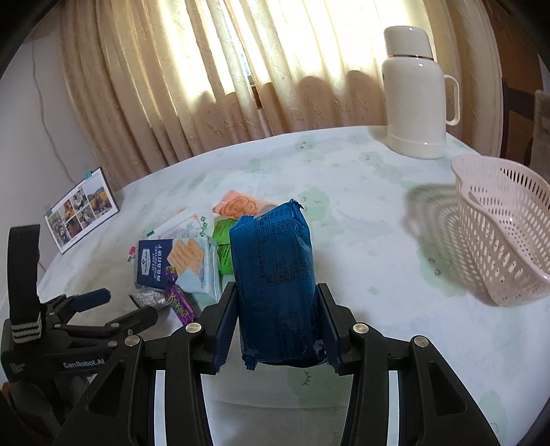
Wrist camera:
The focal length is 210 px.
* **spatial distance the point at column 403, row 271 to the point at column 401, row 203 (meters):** 0.102
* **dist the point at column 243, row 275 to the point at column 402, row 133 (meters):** 0.360
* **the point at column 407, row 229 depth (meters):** 0.189
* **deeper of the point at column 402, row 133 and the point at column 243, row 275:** point at column 402, row 133
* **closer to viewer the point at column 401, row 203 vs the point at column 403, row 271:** point at column 403, row 271
